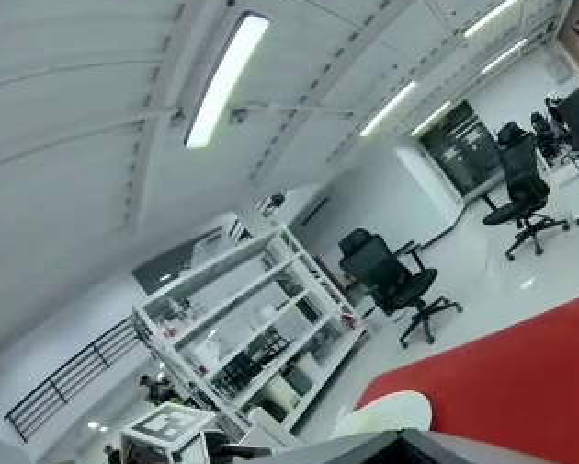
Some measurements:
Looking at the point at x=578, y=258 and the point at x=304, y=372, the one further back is the point at x=304, y=372.
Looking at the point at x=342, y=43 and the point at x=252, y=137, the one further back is the point at x=252, y=137.
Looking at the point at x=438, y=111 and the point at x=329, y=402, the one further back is the point at x=438, y=111.
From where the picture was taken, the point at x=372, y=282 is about 2.3m away.
